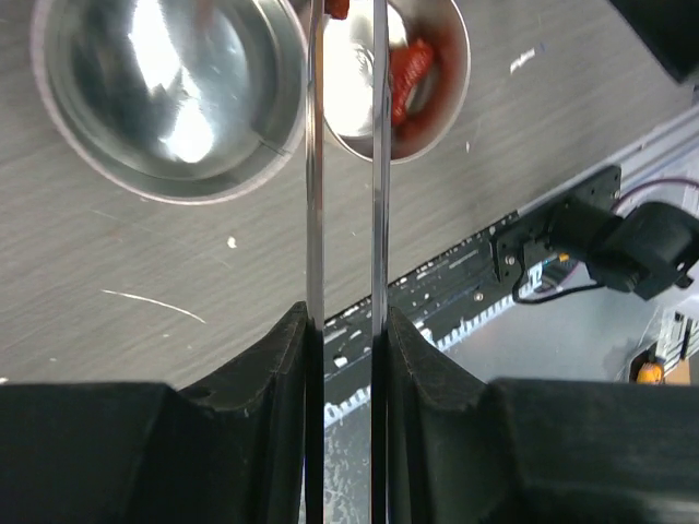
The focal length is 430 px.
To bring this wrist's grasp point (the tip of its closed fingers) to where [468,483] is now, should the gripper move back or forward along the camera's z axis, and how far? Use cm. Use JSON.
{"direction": "back", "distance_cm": 10.0}

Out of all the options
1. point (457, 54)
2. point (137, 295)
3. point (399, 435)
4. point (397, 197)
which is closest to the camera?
point (399, 435)

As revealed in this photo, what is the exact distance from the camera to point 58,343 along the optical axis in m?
0.307

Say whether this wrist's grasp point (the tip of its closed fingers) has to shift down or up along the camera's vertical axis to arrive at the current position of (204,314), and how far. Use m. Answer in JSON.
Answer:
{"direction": "down", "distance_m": 0.025}

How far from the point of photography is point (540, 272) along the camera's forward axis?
0.537 metres

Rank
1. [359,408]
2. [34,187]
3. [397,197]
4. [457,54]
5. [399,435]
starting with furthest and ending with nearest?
[359,408]
[397,197]
[457,54]
[34,187]
[399,435]

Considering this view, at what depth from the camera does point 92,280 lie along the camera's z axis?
30.0 cm

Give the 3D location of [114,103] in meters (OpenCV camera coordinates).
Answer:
(-0.147, -0.100, 0.264)

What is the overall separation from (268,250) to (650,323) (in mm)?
730

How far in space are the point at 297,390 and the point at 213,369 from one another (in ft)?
0.977

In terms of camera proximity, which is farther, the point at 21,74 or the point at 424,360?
the point at 21,74

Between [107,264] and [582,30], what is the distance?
47.2cm

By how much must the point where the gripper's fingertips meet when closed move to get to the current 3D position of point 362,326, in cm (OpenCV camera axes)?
(1.4, 4.7, 28.7)

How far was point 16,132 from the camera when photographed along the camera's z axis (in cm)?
24.8

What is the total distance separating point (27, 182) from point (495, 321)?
484 mm

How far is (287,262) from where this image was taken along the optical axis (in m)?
0.367

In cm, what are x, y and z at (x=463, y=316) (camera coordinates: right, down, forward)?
(13.3, 6.1, 50.2)

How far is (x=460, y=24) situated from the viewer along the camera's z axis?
281 mm

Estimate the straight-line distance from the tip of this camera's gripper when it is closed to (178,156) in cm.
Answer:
20.4

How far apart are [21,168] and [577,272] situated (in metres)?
0.602

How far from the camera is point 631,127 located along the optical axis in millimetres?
507

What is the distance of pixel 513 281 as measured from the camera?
1.681 ft

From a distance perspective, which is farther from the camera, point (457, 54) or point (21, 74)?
point (457, 54)

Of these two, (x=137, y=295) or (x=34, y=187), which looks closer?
(x=34, y=187)

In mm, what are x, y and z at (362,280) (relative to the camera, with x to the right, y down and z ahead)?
(11, 16, 412)

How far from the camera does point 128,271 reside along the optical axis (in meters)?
0.309

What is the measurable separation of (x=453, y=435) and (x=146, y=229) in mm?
302
